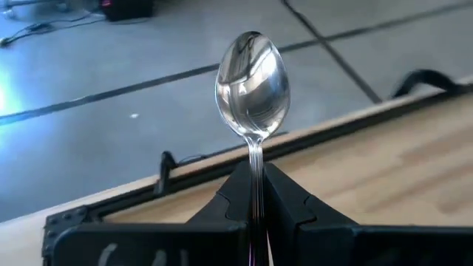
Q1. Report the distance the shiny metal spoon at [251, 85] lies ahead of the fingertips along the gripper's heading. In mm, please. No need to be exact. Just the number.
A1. 21

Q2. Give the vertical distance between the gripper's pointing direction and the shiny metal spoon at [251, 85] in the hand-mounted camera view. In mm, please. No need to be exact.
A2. up: 38

